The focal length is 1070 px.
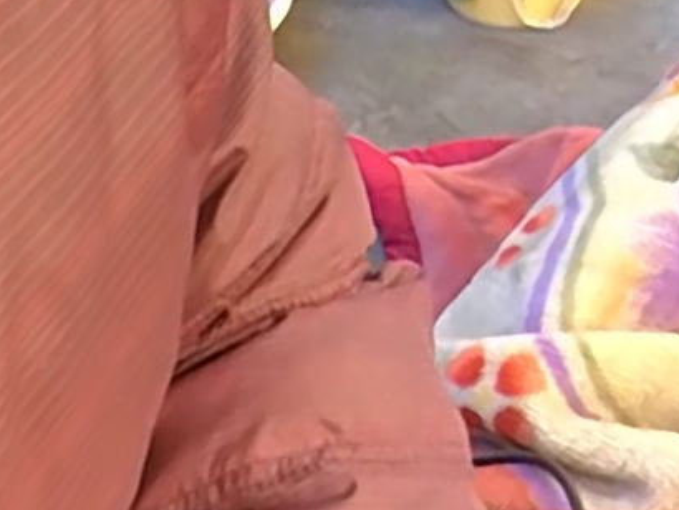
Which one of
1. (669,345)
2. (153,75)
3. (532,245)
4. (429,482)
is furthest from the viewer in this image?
(532,245)

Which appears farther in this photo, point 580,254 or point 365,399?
point 580,254

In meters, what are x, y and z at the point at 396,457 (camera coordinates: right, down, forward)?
(0.014, 0.051, 0.272)

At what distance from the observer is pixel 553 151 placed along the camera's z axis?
1.030 meters

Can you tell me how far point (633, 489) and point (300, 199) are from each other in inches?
15.06

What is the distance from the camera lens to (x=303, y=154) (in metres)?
0.301

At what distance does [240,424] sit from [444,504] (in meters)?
0.053

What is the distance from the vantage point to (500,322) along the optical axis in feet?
2.242

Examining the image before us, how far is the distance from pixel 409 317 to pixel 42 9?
0.192m

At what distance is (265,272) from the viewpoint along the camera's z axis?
0.957 feet

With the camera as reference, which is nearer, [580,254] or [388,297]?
[388,297]

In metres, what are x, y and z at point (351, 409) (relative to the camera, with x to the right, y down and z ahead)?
(0.003, 0.039, 0.276)

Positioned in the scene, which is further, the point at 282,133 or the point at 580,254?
the point at 580,254

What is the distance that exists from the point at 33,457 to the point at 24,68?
0.050m

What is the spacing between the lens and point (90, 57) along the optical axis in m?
0.141

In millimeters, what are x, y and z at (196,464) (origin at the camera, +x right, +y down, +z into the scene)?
(-34, 50, 264)

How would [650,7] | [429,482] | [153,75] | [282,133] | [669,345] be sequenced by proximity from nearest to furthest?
1. [153,75]
2. [429,482]
3. [282,133]
4. [669,345]
5. [650,7]

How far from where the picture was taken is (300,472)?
0.259 metres

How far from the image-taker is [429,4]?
4.421ft

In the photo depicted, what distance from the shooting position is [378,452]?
27.1 cm

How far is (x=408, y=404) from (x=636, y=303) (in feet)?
1.357

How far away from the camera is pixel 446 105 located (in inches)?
46.31
